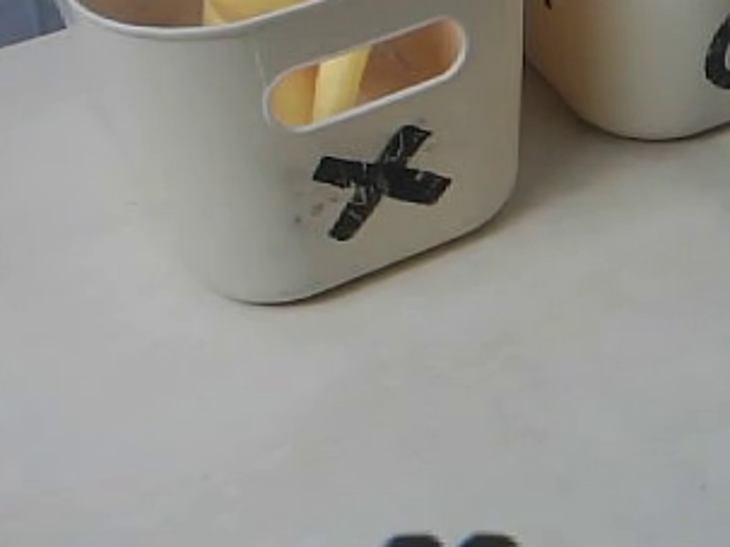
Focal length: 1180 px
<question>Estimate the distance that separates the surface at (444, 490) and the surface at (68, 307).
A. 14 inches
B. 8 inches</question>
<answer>B</answer>
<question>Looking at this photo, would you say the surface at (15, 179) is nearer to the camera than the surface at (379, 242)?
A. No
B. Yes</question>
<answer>A</answer>
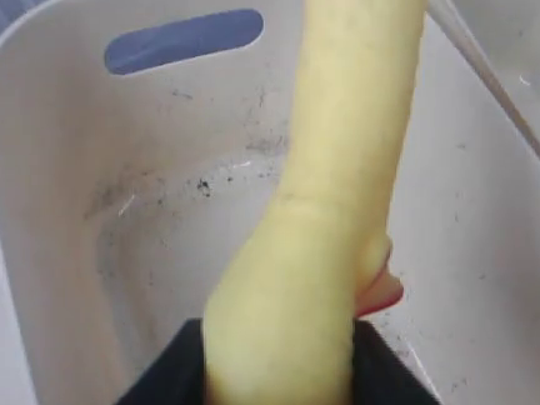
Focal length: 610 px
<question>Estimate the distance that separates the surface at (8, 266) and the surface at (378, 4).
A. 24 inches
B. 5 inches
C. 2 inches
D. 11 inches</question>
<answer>B</answer>
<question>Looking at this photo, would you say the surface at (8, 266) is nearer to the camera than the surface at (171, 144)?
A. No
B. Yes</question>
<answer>B</answer>
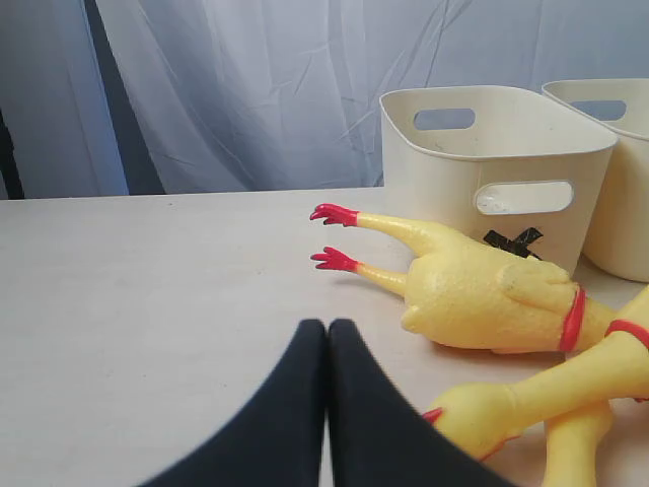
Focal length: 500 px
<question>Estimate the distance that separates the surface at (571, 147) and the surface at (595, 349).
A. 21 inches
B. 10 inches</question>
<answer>B</answer>
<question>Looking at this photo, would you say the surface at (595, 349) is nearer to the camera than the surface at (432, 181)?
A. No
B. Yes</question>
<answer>B</answer>
